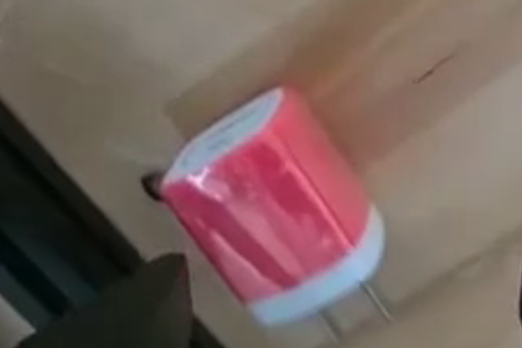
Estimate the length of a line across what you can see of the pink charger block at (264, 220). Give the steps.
Real size: about 3.3 cm
Opposite edges: (210, 259), (347, 163)
Apparent size = sqrt((347 - 210)^2 + (259 - 163)^2) = 167 px
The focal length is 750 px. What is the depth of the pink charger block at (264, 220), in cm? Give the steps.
Depth = focal length * real size / apparent size = 750 * 3.3 / 167 = 14.8 cm
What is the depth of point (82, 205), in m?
0.16
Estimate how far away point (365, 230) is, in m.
0.15
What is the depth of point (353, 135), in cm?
15.3
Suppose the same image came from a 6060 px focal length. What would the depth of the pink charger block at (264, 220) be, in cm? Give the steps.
Depth = focal length * real size / apparent size = 6060 * 3.3 / 167 = 119.7 cm
